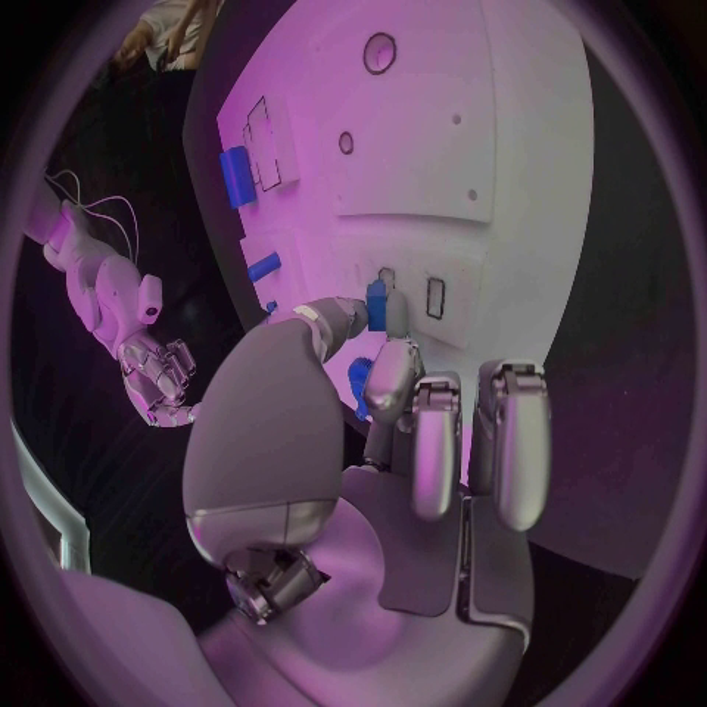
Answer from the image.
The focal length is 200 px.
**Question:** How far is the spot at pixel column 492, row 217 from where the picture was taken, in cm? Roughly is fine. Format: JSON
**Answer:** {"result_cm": 8}

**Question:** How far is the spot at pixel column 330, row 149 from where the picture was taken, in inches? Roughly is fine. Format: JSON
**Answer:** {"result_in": 5}

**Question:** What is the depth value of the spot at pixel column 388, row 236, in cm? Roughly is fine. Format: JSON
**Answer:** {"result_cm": 13}

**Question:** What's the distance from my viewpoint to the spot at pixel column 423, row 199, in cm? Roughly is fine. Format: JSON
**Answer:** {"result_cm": 10}

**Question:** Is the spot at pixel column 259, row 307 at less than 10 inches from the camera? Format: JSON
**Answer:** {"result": false}

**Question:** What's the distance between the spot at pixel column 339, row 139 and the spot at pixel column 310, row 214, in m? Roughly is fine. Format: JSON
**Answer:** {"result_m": 0.07}

